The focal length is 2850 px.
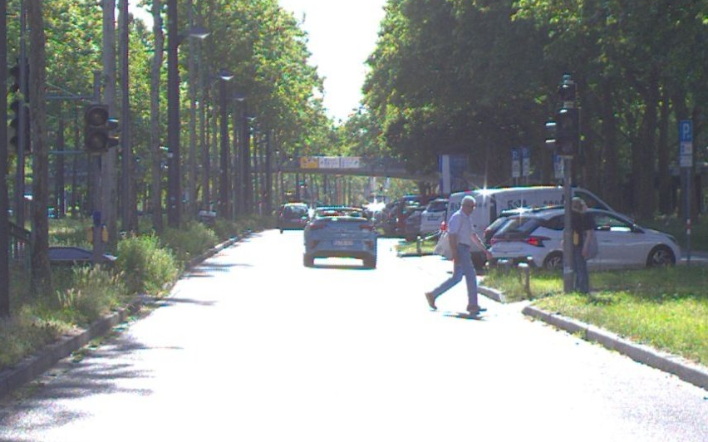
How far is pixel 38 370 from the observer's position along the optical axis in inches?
888

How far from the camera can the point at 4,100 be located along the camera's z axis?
97.7 ft

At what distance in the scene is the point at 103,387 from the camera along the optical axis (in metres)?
22.4

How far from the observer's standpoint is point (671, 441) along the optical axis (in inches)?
704

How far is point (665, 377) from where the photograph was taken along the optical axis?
2463 cm

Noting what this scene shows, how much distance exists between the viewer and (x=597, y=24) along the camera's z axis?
77.7 meters

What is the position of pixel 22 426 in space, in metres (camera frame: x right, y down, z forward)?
(-2.19, 1.35, 18.82)

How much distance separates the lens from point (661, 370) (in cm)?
2566

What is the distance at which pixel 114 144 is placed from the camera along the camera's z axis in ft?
145

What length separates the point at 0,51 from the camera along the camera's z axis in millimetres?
35720
